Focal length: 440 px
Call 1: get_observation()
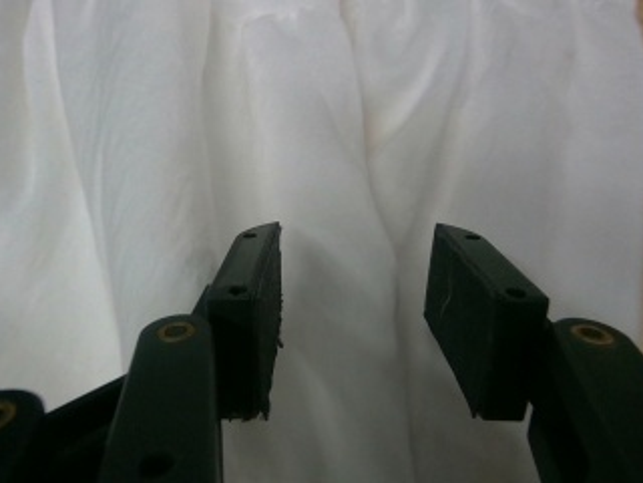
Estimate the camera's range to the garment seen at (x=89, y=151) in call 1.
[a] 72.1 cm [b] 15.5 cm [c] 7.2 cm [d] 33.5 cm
[b]
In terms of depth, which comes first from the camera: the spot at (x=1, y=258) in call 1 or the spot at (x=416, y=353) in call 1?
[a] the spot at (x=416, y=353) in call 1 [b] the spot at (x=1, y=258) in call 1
[a]
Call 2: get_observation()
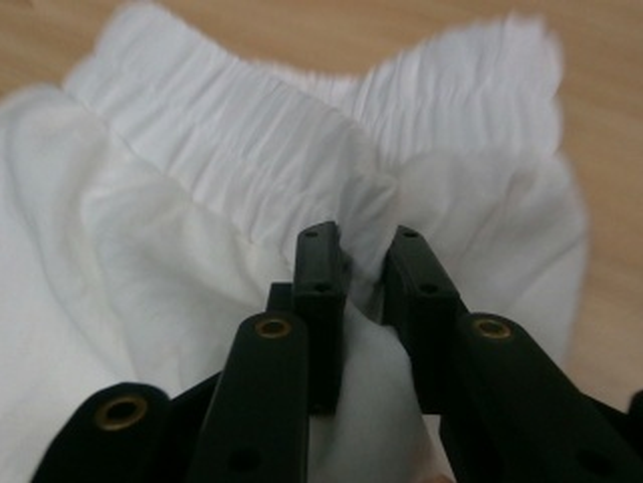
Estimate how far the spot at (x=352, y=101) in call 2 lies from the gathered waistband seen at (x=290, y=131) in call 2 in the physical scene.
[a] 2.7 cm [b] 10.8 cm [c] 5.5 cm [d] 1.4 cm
[a]
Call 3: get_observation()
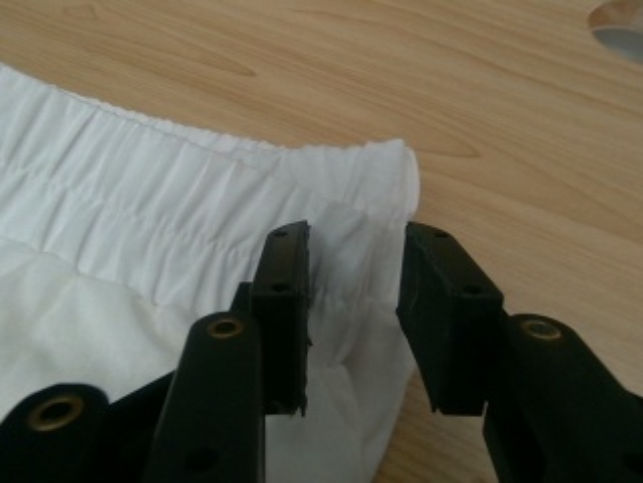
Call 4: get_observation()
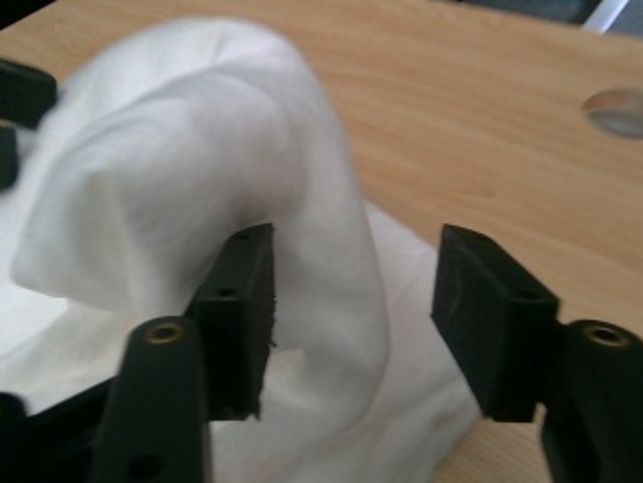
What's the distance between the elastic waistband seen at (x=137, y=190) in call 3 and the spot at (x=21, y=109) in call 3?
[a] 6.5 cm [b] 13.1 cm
[a]
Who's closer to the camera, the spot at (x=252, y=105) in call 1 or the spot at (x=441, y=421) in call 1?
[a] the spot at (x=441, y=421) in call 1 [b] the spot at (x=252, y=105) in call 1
[a]
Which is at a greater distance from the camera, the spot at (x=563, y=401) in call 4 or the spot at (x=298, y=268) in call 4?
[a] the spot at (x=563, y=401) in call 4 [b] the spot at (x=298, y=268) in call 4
[b]
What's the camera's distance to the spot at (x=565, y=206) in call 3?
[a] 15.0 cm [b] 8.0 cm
[a]
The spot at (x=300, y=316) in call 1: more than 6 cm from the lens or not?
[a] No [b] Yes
[b]
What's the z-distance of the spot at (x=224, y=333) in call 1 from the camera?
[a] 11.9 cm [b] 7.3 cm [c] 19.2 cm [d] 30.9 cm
[b]
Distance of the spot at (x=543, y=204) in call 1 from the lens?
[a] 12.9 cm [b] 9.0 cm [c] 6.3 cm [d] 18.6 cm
[a]
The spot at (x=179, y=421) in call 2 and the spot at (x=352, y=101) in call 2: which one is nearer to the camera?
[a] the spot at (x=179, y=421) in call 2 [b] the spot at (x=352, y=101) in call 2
[a]
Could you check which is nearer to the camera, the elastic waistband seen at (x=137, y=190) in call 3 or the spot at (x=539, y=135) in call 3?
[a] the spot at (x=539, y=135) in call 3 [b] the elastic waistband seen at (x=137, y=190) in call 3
[b]
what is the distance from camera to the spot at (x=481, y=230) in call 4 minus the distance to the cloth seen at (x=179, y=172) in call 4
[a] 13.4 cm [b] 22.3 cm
[a]
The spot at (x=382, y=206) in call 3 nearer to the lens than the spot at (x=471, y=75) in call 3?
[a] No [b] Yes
[b]
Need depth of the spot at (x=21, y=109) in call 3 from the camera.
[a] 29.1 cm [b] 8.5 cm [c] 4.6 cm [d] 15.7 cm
[d]
